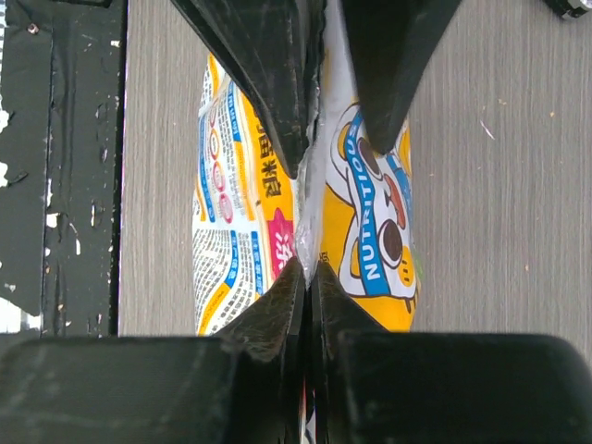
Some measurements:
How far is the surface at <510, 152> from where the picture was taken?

16.8 inches

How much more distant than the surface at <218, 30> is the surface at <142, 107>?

11.9 inches

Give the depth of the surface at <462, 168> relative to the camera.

16.6 inches

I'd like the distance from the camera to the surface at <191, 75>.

15.6 inches

